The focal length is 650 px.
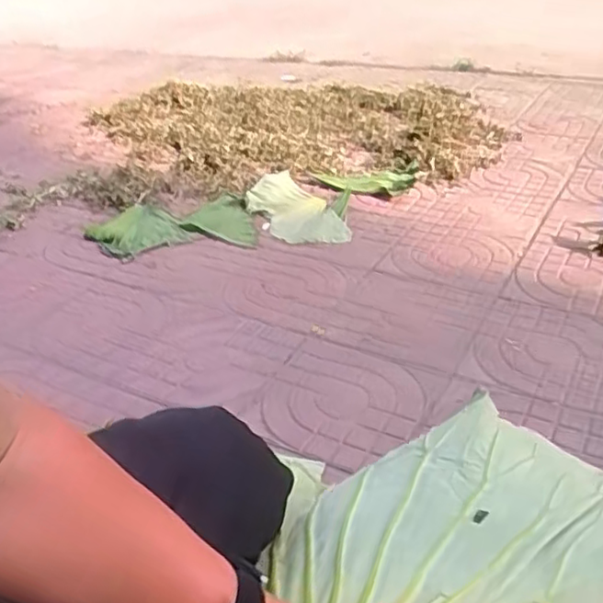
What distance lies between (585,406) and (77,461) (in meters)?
1.00

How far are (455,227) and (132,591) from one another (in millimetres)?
1499

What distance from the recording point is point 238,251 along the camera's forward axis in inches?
65.41

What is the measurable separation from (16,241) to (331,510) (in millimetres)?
1425

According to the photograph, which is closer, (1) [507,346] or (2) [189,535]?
(2) [189,535]

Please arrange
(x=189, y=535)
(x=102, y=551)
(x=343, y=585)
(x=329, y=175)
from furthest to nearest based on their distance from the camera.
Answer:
(x=329, y=175), (x=343, y=585), (x=189, y=535), (x=102, y=551)

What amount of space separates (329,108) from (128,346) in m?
1.51

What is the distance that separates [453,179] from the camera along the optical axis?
1981mm

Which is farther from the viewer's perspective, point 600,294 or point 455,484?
point 600,294

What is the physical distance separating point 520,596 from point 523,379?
718 millimetres

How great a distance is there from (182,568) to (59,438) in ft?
0.33

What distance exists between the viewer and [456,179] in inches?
77.76

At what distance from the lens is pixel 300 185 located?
196.7cm

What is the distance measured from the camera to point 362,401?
116.7 cm

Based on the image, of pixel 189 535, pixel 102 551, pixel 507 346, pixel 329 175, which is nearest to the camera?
pixel 102 551

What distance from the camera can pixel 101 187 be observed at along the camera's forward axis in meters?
1.98

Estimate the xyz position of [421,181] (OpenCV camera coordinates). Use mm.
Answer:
(353, -353, 1903)

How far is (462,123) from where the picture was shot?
2.35 m

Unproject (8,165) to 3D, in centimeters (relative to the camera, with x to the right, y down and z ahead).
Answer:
(-100.3, -46.5, 221.4)

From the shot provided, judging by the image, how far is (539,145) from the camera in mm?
2291

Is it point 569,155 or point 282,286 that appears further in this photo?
point 569,155

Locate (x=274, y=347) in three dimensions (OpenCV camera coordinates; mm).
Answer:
(-55, 93, 1319)

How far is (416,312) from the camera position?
4.667ft
